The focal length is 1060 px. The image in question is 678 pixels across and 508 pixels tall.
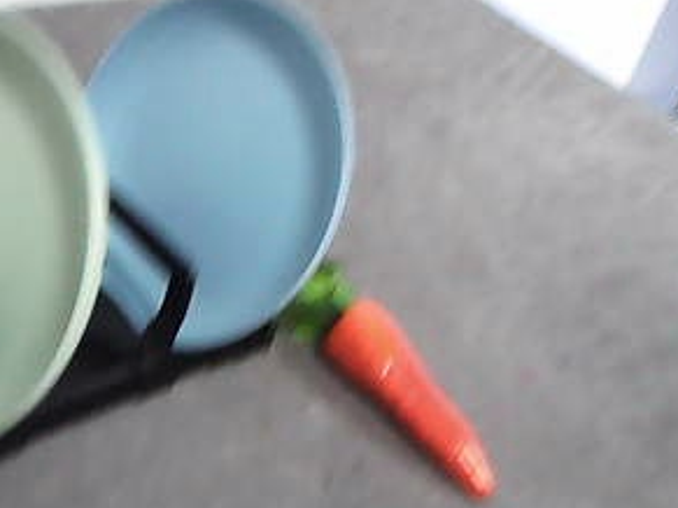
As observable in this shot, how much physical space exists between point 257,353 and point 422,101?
0.41 metres

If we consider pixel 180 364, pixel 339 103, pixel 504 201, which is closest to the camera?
pixel 339 103

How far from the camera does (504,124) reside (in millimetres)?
977

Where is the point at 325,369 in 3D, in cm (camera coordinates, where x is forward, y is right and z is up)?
(64.4, -0.9, -7.1)

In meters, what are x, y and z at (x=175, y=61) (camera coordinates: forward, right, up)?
(0.632, -0.096, 0.112)

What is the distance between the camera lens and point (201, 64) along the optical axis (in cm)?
62.6

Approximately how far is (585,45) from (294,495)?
1.31 metres

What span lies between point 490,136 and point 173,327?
461mm

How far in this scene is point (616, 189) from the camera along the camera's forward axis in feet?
3.07

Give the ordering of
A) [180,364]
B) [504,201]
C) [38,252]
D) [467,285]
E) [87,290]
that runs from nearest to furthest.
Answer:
[87,290], [38,252], [180,364], [467,285], [504,201]

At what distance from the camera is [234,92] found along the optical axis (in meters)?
0.61

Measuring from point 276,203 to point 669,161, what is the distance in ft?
1.80

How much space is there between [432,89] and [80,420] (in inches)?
21.49

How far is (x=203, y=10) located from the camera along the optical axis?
62.0 cm

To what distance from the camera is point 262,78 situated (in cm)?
60.5

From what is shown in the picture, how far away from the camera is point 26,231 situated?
1.646ft

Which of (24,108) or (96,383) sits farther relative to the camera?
(96,383)

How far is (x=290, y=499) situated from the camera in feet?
1.81

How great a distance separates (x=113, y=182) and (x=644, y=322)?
15.69 inches

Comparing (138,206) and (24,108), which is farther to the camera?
(138,206)

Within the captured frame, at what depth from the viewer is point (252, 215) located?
595mm

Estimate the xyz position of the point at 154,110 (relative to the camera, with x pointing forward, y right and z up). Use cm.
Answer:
(63.6, -10.9, 8.5)

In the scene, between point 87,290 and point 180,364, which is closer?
point 87,290
